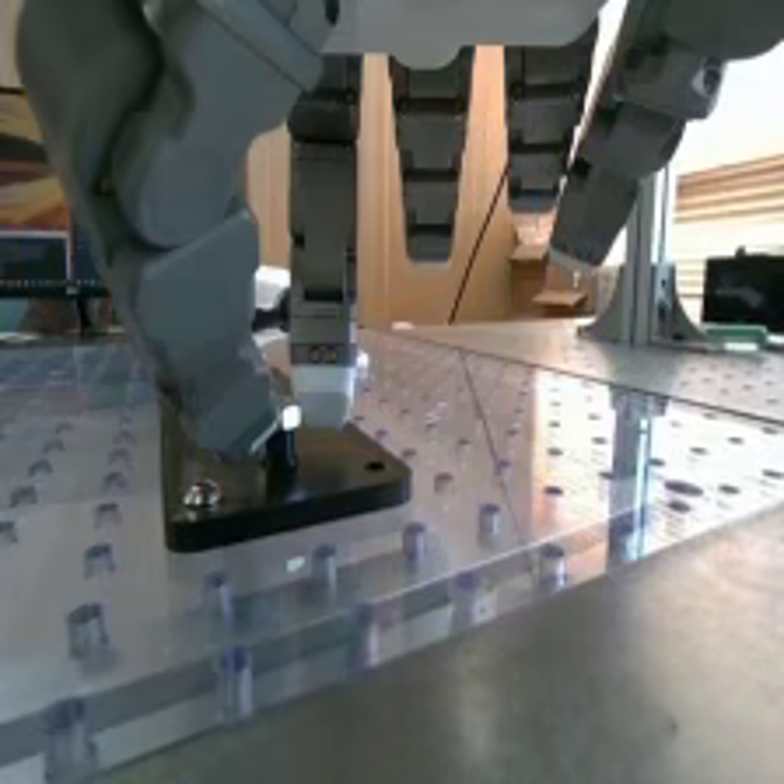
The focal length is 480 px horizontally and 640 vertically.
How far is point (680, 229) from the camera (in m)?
2.50
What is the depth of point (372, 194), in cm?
287.1
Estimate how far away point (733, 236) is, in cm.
230.6
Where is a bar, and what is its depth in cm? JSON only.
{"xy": [344, 495], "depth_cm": 13.2}
